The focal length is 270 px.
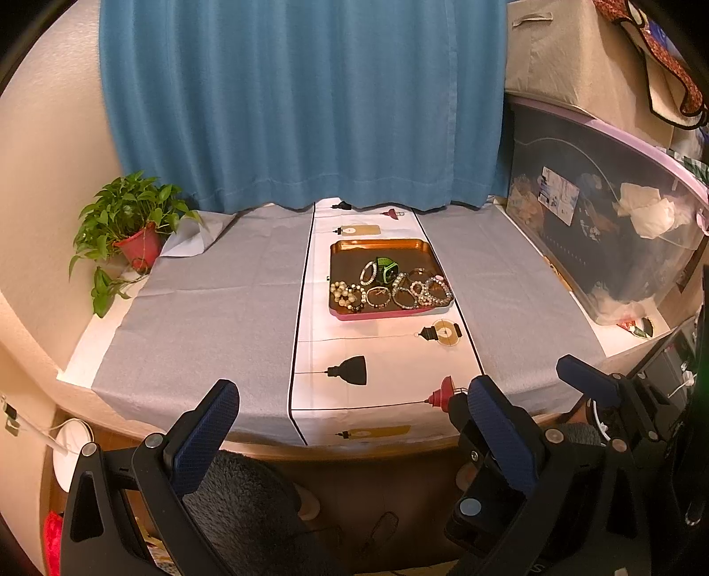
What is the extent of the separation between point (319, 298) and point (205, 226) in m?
0.462

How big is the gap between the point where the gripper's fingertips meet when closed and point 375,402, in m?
0.296

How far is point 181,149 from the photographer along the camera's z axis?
25.06 inches

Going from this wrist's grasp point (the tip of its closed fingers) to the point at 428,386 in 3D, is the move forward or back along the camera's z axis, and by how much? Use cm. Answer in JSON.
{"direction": "forward", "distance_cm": 28.1}

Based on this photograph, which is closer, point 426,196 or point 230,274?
point 230,274

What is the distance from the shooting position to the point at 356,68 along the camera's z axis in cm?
51.7

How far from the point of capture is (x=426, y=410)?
1.316ft

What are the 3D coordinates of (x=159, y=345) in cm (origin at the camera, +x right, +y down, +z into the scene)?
(-41.9, 9.8, 48.2)

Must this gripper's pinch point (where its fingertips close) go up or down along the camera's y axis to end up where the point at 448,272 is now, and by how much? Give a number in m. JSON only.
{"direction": "up", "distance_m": 0.100}

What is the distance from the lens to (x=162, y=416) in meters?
0.398

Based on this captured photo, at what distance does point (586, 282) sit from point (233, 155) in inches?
41.01

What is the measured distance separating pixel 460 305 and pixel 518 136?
0.625m

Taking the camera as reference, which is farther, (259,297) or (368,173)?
(368,173)

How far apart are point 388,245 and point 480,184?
1.331 ft

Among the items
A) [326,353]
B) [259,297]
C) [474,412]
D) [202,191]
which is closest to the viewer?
[474,412]

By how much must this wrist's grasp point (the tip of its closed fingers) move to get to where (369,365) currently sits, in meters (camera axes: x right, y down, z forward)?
(0.030, 0.074, 0.316)

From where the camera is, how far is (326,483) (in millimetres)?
719

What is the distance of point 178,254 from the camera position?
70.8 cm

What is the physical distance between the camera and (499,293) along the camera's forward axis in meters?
0.555

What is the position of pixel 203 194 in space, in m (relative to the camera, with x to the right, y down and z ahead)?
(-0.482, -0.343, 0.746)

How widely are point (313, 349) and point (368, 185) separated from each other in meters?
0.534

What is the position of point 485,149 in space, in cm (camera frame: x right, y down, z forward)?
(41.0, -46.1, 67.3)

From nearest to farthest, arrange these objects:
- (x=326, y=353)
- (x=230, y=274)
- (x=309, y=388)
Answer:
(x=309, y=388)
(x=326, y=353)
(x=230, y=274)

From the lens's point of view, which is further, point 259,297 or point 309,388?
point 259,297

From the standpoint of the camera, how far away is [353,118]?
0.622 metres

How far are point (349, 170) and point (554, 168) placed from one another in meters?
0.598

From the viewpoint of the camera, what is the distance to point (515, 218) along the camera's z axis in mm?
789
